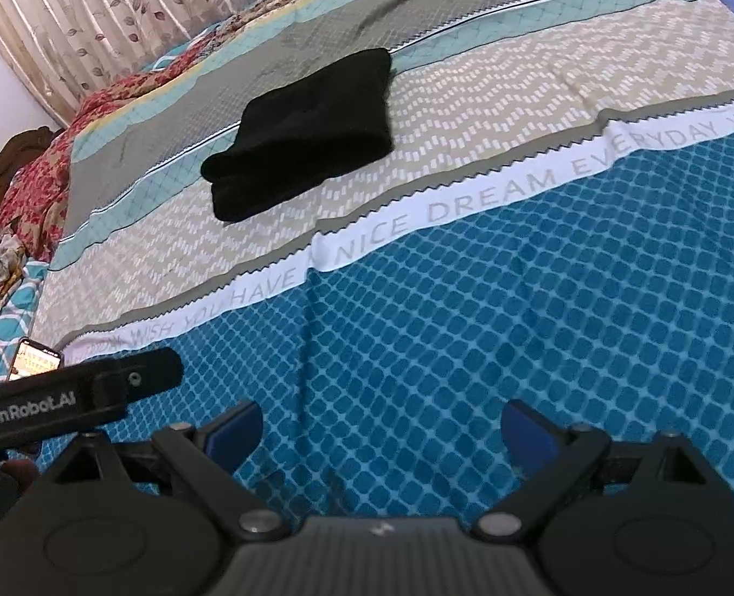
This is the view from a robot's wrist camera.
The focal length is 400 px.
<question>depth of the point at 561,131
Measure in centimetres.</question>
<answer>The depth is 26.9 cm.</answer>
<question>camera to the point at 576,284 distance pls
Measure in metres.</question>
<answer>It's about 0.192 m away.</answer>
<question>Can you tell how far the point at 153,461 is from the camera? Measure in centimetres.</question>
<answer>Somewhere near 8.1 cm.</answer>
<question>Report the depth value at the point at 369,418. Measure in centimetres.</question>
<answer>20.9 cm or so.</answer>
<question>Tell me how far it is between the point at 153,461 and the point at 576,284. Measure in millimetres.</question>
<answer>Around 199 mm, point to point.</answer>
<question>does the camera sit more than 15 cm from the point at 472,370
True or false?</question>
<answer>True</answer>
